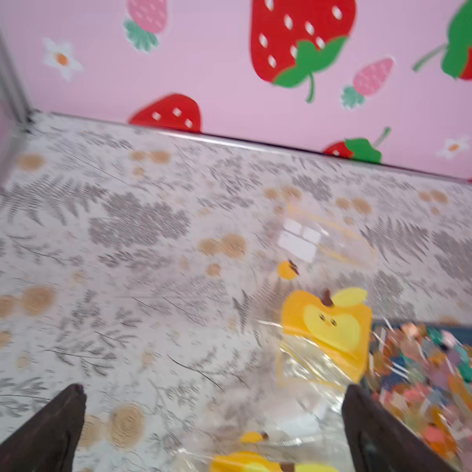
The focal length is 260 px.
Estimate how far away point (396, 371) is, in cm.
35.3
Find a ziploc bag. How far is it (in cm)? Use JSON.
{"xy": [313, 315], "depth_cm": 34.6}
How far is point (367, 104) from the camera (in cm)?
52.2
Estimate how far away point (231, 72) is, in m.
0.461
